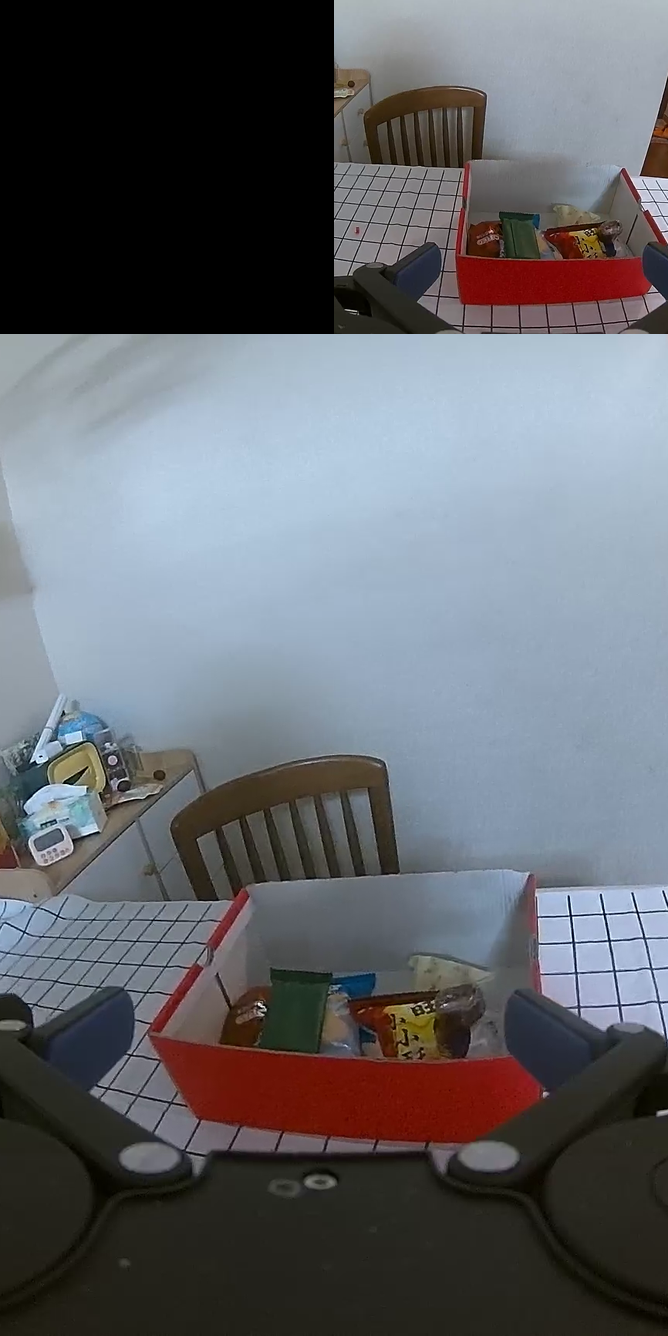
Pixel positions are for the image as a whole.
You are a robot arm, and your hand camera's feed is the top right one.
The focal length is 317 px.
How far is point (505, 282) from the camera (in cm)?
37.7
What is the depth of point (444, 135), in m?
1.137
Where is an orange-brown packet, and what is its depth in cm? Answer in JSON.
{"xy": [483, 239], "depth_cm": 44.9}
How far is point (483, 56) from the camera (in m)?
1.162
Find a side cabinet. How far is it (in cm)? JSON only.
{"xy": [334, 116], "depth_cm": 80.8}
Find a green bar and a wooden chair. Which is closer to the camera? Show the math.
Green bar: pixel (519, 237), depth ≈ 43.7 cm
Wooden chair: pixel (433, 127), depth ≈ 109.6 cm
Comparison: 43.7 < 109.6
Answer: green bar
